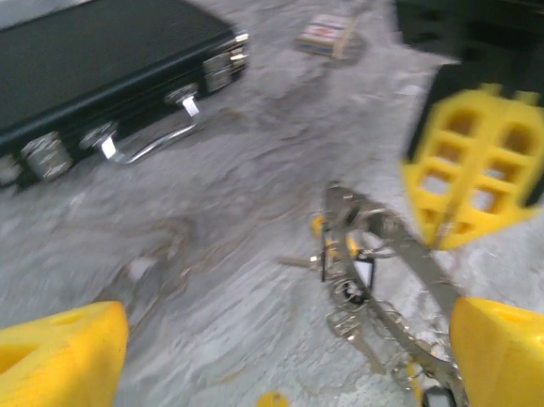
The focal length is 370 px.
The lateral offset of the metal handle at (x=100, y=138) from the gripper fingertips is 181 millimetres left.
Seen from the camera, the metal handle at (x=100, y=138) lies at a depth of 357 millimetres.
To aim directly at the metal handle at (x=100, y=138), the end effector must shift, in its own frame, down.
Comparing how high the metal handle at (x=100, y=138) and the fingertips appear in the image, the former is higher.
